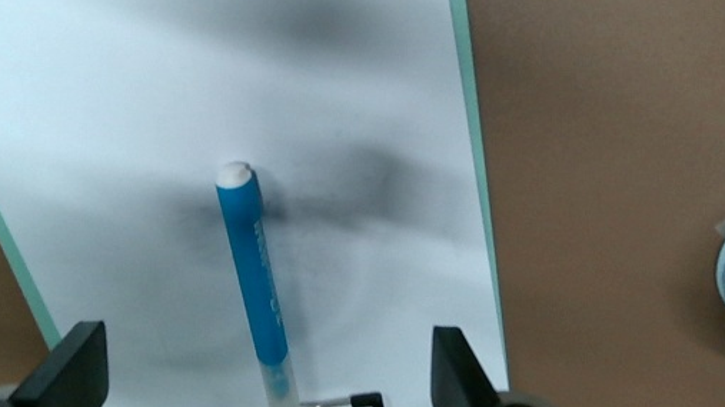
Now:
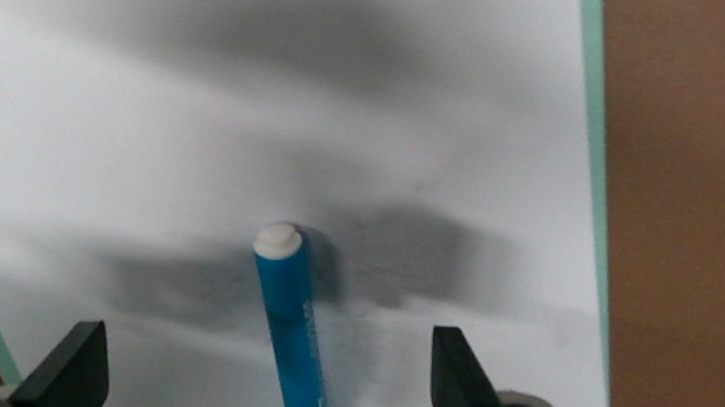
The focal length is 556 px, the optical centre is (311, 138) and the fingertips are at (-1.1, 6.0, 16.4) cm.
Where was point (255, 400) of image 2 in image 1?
[221, 305]
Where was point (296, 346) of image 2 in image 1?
[250, 257]
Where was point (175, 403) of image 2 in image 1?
[159, 309]
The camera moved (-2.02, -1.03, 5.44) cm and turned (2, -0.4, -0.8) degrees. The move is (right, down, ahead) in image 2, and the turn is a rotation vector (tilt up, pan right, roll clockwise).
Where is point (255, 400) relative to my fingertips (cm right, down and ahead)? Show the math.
Same point in image 1: (221, 305)
Lens distortion: small
Corrected for the turn = (221, 305) rotated by (-2, 0.4, 0.8) degrees = (222, 325)
Parallax in y = 325 − 400 = -75 px
Pixels from centre = 325 − 138 = 187 px
Depth = (focal length × move down − pixels from centre × move ahead) / parallax = (556 × (-1.03) − 187 × 5.44) / (-75) = (-572.68 − 1017.28) / (-75) = -1589.96 / (-75) = 21.2 cm
Right of the camera = (x − centre x) × depth / focal length = (255 − 311) × 21.2 / 556 = -2.1 cm
Down from the camera = (y − centre y) × depth / focal length = (400 − 138) × 21.2 / 556 = 10.0 cm
Offset = (right, down, depth) − fingertips = (-2.1, 10.0, 21.2) − (-1.1, 6.0, 16.4) = (-1.0, 4.0, 4.8) cm
Between the fingers? no
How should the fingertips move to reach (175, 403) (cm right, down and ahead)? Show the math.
Same point in image 1: (159, 309)
Lens distortion: small
Corrected for the turn = (159, 309) rotated by (-2, 0.4, 0.8) degrees = (159, 328)
Parallax in y = 328 − 403 = -75 px
Pixels from centre = 328 − 138 = 190 px
Depth = (focal length × move down − pixels from centre × move ahead) / parallax = (556 × (-1.03) − 190 × 5.44) / (-75) = (-572.68 − 1033.6) / (-75) = -1606.28 / (-75) = 21.4 cm
Right of the camera ≈ -5.3 cm
Down from the camera ≈ 10.3 cm
Offset = (right, down, depth) − fingertips = (-5.3, 10.3, 21.4) − (-1.1, 6.0, 16.4) = (-4.2, 4.3, 5.0) cm
Between the fingers? no
